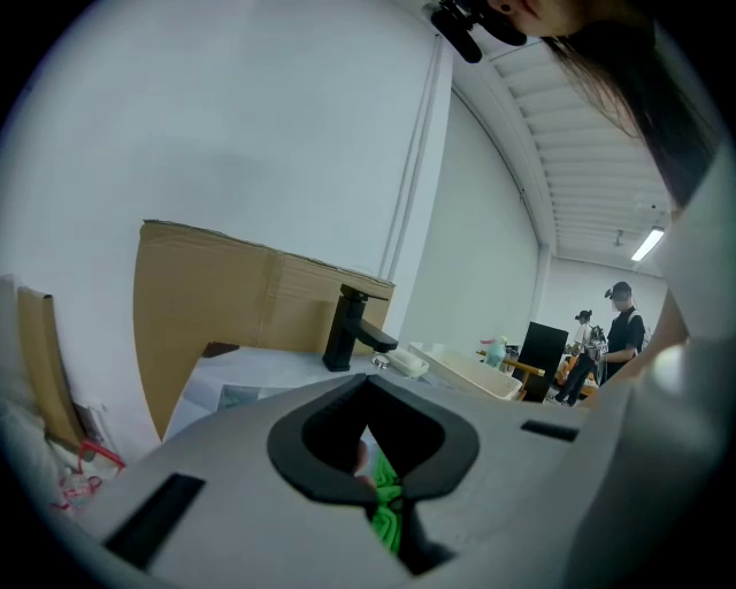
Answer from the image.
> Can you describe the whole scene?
A fisheye view looks past dark gripper jaws, with something bright green between them, toward a black faucet in front of a brown cardboard panel. Part of a person with long dark hair is close by at the upper right. Other people stand in the background of a large room with white walls and a ceiling light.
> Along the viewing direction, how far away is the cardboard sheet located at <206, 310>? (in mm) No need to be exact. Just the number.
267
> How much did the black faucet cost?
The photo shows no price for the faucet, so its cost can't be told.
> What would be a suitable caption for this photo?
A gripper's-eye view of a mock sink area with a black faucet in a white-walled workspace.
